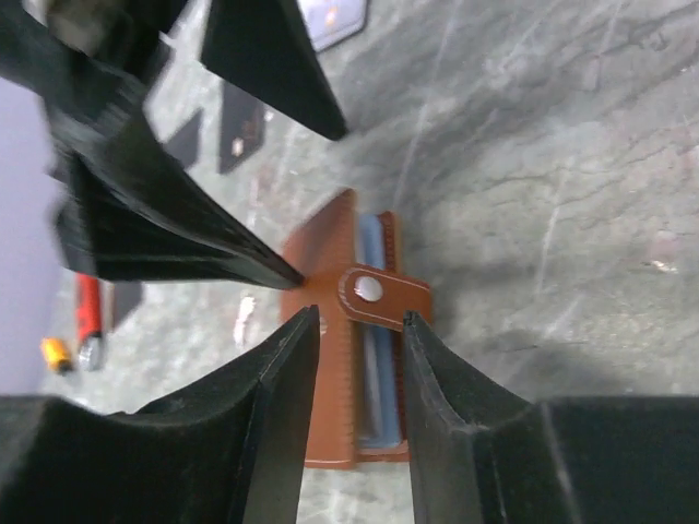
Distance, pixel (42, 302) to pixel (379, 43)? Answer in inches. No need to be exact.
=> 26 inches.
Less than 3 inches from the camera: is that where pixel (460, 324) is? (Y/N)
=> N.
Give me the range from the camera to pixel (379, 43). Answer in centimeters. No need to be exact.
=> 24 centimeters.
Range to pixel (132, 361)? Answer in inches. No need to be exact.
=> 16 inches.
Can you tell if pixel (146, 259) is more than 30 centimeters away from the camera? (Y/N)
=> N.
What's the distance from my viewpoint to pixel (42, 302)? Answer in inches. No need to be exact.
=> 27 inches.
